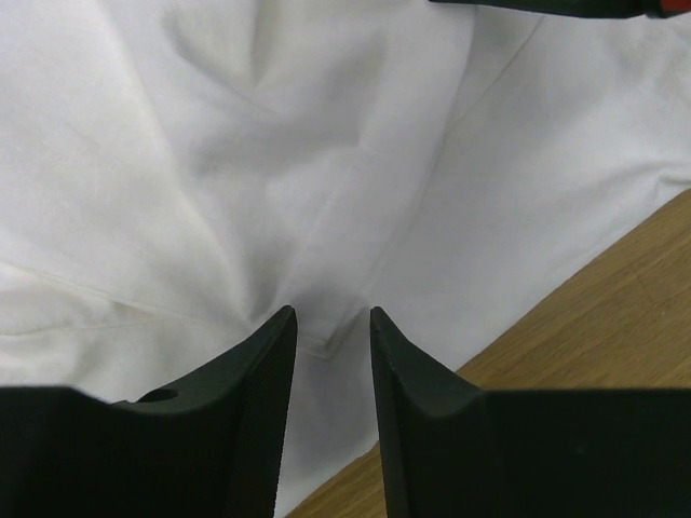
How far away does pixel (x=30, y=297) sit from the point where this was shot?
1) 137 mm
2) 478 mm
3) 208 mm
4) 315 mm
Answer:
1
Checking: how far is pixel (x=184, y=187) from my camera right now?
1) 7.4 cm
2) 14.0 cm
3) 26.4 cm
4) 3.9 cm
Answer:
2
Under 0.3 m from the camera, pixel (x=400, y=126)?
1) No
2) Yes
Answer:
2
